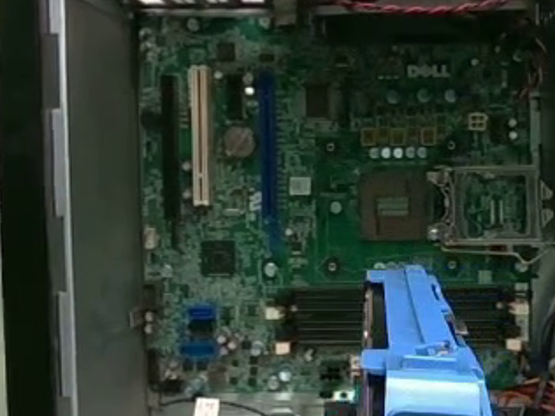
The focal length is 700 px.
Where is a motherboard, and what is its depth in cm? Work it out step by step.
Location: (313, 158)
Endpoints: (144, 207), (544, 199)
Apparent size = √((544 − 144)² + (207 − 199)²) = 400 px
Physical size ≈ 24.6 cm
Depth = focal length × physical size / apparent size = 700 × 24.6 / 400 = 43.0 cm
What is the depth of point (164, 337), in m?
0.44
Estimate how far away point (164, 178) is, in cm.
43.0
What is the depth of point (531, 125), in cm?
43.3
